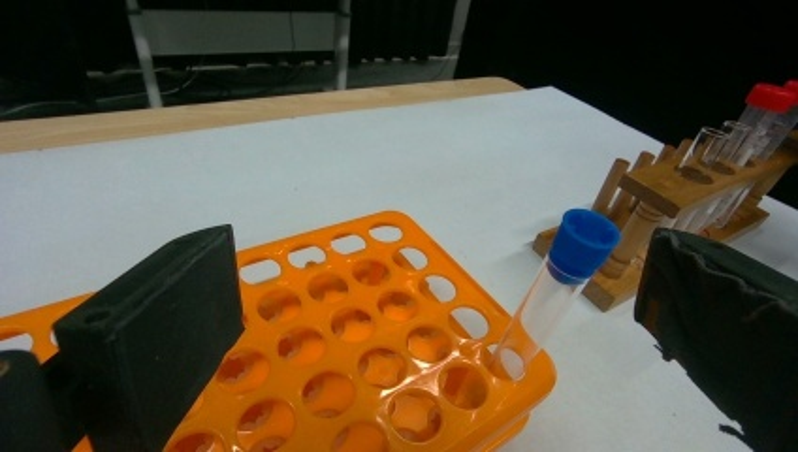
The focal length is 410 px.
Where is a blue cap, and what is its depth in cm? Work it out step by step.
Pixel: (588, 234)
Opposite edges: (568, 284), (596, 214)
Size in the image = √((596 − 568)² + (284 − 214)²) = 75 px
Real size ≈ 2.2 cm
Depth = focal length × real size / size in the image = 410 × 2.2 / 75 = 12.0 cm
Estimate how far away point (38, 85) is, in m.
1.377
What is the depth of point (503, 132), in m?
0.452
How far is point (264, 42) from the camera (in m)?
1.610
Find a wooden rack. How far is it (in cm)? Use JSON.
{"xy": [652, 193], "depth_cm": 22.0}
